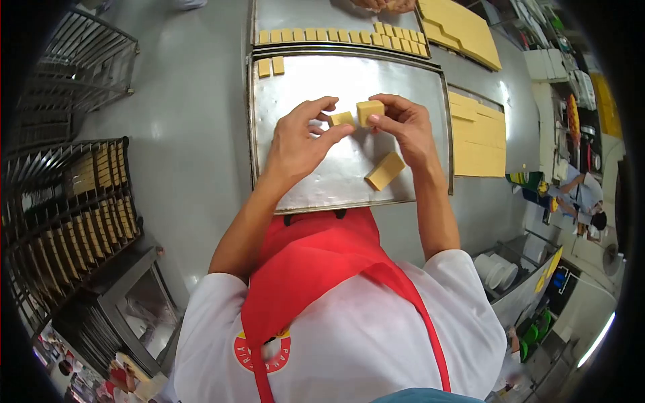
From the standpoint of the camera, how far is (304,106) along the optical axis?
264 millimetres

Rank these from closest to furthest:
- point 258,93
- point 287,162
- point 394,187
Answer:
point 287,162 < point 258,93 < point 394,187

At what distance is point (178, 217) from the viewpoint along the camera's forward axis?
4.123 ft

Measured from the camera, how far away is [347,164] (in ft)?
1.27

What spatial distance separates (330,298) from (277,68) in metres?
0.39

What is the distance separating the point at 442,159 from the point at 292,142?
0.37 metres

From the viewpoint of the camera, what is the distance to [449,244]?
33.3cm

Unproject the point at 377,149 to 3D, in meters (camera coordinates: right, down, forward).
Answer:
(0.122, -0.117, 0.384)

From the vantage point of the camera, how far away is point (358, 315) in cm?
20.5

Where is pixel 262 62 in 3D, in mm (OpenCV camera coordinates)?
(-100, -272, 307)

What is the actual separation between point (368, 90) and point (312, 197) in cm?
24.4

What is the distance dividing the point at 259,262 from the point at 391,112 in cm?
33.3

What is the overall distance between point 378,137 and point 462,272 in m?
0.30

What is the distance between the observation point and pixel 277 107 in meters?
0.35

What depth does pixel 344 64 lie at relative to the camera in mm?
337

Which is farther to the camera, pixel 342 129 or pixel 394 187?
pixel 394 187

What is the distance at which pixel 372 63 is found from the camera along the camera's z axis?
34.0 cm

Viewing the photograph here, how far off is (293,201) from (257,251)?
0.414ft

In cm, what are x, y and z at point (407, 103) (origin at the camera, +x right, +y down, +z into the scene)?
(14.0, -16.1, 26.6)

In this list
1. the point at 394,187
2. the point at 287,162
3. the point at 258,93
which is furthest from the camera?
the point at 394,187

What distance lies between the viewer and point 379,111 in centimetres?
28.2

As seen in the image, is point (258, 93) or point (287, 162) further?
point (258, 93)
